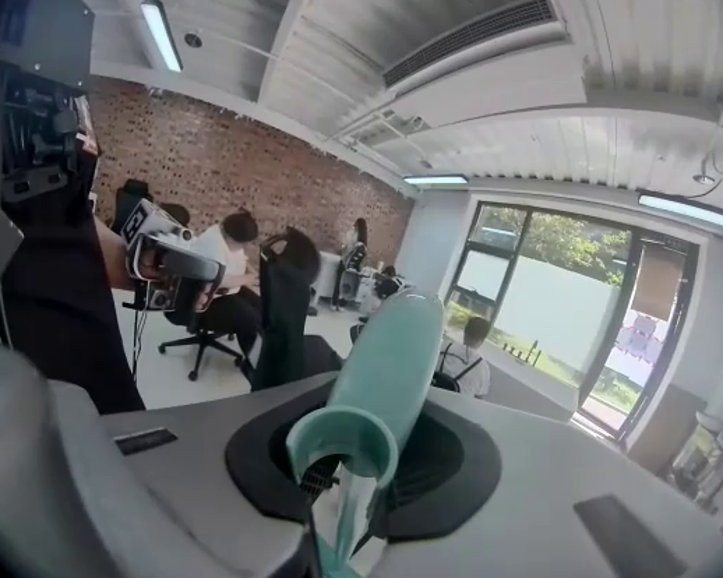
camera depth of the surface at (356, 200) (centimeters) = 551.0
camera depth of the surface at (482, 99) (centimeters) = 164.7
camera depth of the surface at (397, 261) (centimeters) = 705.6
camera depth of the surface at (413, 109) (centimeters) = 230.7
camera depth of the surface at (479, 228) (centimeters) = 517.1
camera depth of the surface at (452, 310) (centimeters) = 567.4
